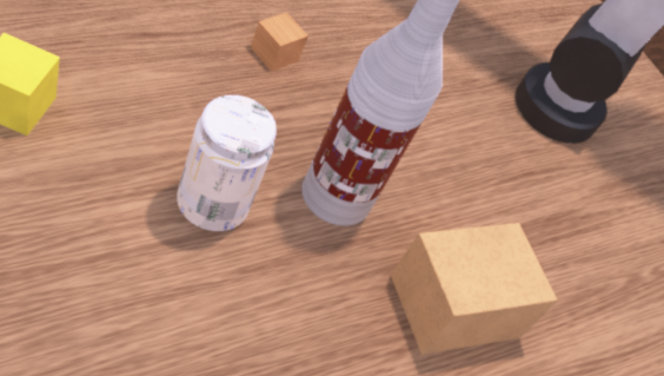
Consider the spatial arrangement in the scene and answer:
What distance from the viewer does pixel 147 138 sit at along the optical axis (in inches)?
34.11

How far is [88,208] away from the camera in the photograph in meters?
0.80

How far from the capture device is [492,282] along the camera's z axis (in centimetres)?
79.1

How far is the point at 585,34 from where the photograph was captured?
0.96 metres

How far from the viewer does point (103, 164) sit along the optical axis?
831mm

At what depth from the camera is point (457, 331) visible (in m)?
0.79

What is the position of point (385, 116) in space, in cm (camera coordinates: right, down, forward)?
(4.6, -6.2, 74.9)

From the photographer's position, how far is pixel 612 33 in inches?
37.46

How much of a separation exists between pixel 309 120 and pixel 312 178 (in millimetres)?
113

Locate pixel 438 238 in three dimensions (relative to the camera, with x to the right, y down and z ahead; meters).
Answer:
(0.098, 0.047, 0.803)

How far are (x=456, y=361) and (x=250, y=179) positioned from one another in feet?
0.85

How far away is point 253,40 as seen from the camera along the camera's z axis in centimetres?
98.1

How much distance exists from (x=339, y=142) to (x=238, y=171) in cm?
10.6

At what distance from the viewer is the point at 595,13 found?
981 millimetres

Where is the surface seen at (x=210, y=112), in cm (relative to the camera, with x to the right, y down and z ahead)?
(-10.6, -6.5, 74.6)

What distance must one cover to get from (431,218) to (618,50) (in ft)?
0.92
